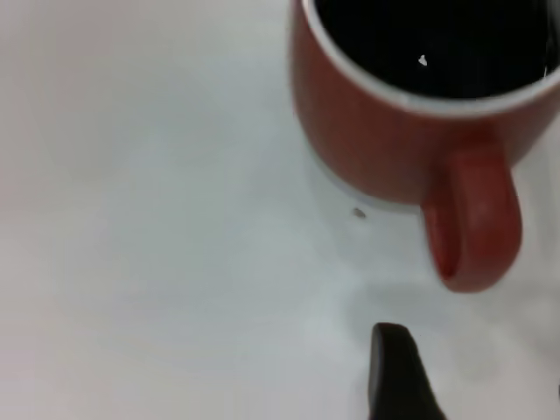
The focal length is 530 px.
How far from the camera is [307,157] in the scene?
251mm

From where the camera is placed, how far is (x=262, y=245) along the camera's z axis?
245 millimetres

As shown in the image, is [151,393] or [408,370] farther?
[151,393]

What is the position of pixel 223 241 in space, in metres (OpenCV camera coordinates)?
(-0.024, 0.013, 0.247)

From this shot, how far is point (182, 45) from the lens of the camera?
0.269 meters

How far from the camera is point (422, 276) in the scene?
0.236 meters

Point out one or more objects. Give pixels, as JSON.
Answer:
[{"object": "cup", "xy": [385, 131]}]

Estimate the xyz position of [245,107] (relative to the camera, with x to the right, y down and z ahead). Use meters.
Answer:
(-0.014, -0.052, 0.258)

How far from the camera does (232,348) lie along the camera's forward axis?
24.0 centimetres

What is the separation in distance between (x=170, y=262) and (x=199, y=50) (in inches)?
4.20

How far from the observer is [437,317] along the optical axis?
0.232 meters

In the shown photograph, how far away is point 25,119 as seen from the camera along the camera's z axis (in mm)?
270

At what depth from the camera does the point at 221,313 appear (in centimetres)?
24.3

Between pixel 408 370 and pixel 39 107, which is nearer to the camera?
pixel 408 370

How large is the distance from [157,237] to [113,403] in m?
0.077

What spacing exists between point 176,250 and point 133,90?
3.32 inches

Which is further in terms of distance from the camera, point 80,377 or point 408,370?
point 80,377

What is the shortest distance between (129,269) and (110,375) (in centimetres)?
4.8
